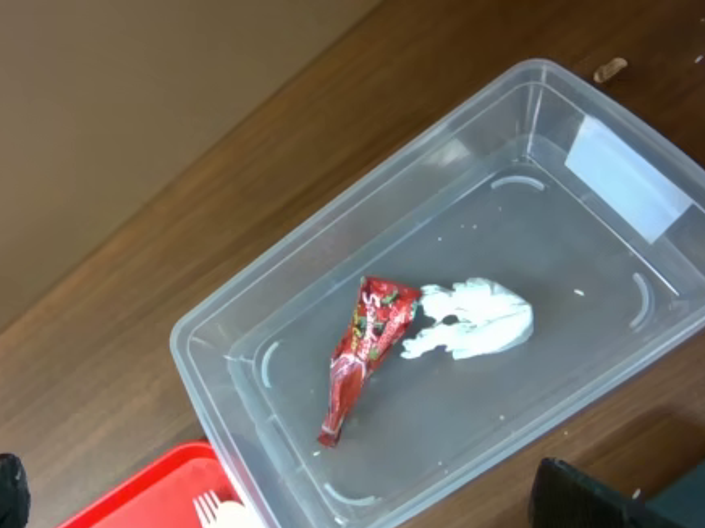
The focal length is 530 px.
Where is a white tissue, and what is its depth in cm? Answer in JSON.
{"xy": [493, 328], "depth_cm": 36.1}
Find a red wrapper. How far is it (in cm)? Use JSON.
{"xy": [388, 299], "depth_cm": 40.3}
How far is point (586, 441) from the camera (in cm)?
35.3
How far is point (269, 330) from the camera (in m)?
0.448
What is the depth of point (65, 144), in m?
0.441
